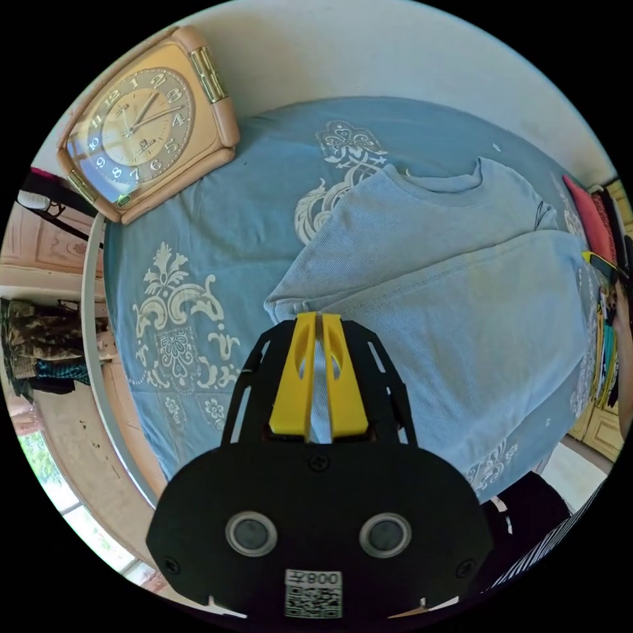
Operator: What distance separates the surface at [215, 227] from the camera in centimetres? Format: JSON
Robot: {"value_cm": 23.5}
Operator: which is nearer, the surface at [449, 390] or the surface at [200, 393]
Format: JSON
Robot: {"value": "surface at [449, 390]"}
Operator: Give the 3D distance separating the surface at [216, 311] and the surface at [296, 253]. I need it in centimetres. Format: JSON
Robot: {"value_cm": 13.5}
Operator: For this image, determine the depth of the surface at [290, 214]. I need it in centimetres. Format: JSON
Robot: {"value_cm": 22.2}
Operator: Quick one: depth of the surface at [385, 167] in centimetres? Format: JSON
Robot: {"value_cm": 19.1}
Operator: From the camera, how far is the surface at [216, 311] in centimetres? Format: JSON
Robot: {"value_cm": 23.6}
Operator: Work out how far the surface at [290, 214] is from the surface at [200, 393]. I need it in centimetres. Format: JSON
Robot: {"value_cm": 29.1}
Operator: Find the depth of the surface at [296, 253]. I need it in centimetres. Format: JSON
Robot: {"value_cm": 22.2}
